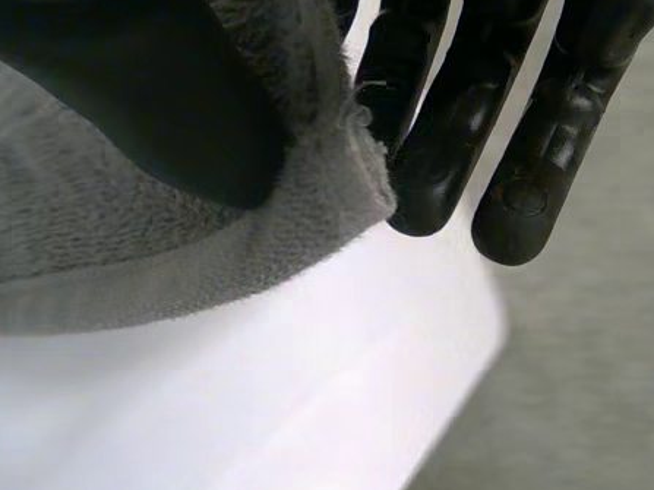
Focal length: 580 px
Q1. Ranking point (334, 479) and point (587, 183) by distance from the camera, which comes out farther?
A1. It would be point (587, 183).

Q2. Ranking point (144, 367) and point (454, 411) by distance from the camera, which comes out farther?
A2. It would be point (454, 411).

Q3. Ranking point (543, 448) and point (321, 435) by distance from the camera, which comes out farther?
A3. It would be point (543, 448).

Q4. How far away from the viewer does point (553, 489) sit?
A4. It's roughly 792 mm from the lens.

